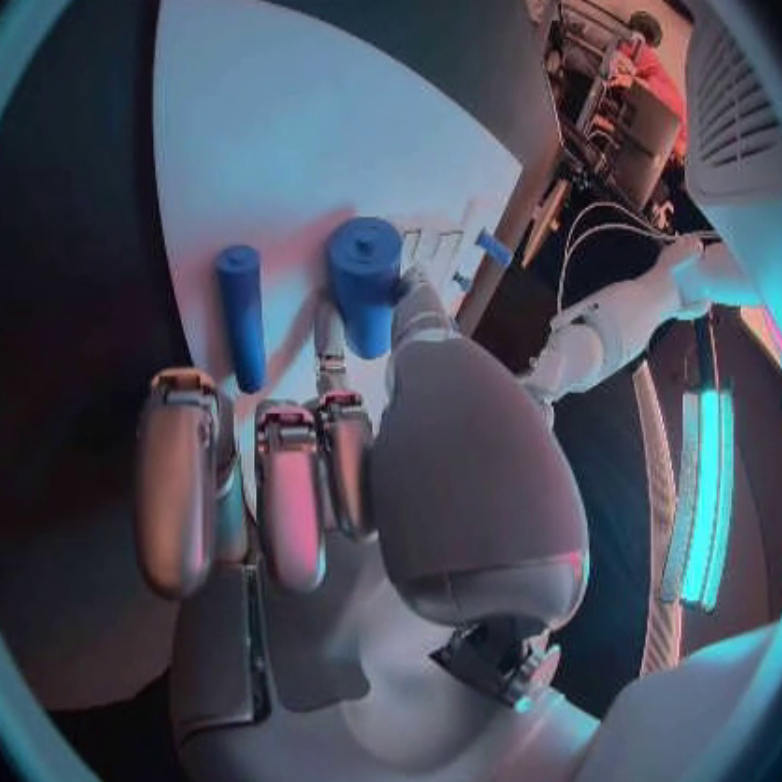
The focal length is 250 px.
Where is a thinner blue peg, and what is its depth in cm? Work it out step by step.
Position in the image: (240, 311)
Edge pixels: (235, 245), (244, 391)
Apparent span = √((244 − 235)² + (391 − 245)²) = 146 px
Actual span ≈ 4.8 cm
Distance = focal length × actual span / apparent span = 250 × 4.8 / 146 = 8.2 cm
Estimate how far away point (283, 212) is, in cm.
8.6
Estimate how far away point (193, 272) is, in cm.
6.9
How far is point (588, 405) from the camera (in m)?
1.469
